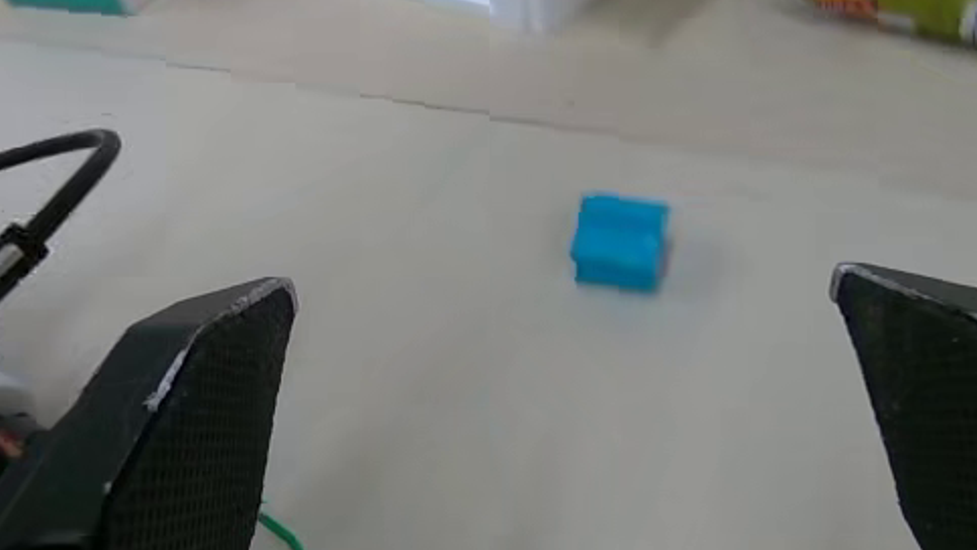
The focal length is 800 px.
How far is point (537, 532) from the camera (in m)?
0.209
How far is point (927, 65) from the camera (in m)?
0.339
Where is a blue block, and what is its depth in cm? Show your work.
Position in the image: (622, 235)
Edges: (575, 235), (667, 248)
Span in pixels = √((667 − 575)² + (248 − 235)²) = 93 px
Actual span ≈ 3.0 cm
Depth = focal length × actual span / span in pixels = 800 × 3.0 / 93 = 25.8 cm
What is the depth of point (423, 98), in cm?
37.3
